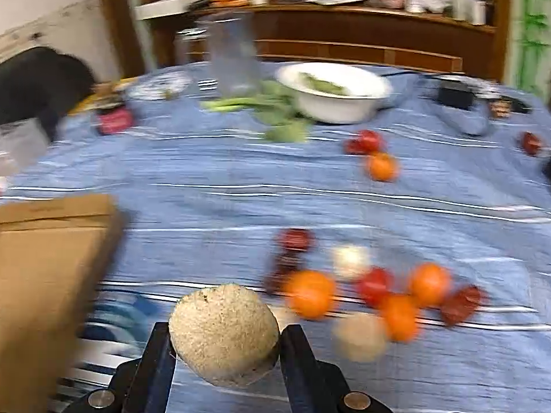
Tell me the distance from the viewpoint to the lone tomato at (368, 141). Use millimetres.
370mm
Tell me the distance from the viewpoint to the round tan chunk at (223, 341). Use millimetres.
104mm
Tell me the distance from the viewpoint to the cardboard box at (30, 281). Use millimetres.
318mm
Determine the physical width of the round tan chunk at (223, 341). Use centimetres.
3.3cm
